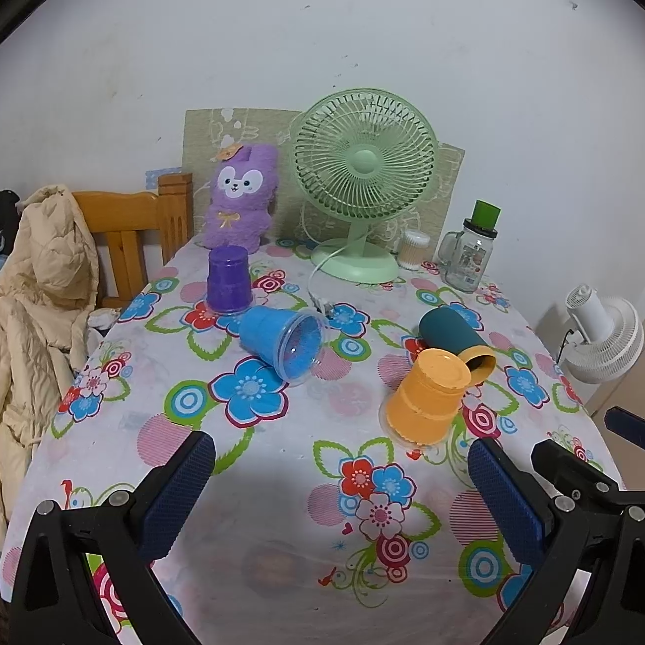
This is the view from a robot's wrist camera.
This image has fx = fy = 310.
The real width of the blue cup at pixel [282, 342] is roughly 6.3 cm.
The estimate for the length of the blue cup at pixel [282, 342] is 9.2 cm.
The camera's distance to the blue cup at pixel [282, 342] comes out to 28.6 cm.
The purple cup at pixel [228, 279] and the blue cup at pixel [282, 342] are 14.4 cm apart.
